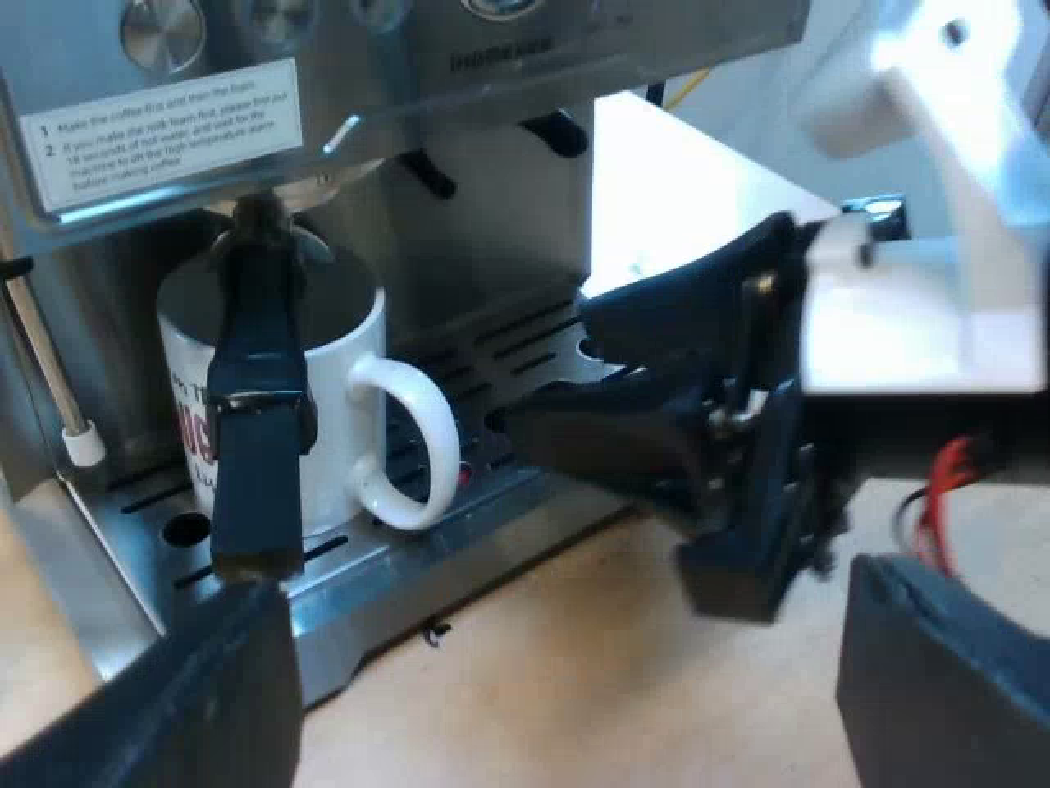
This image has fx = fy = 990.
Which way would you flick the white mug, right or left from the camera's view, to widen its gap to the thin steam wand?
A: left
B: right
B
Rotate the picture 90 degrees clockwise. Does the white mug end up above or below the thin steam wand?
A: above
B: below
B
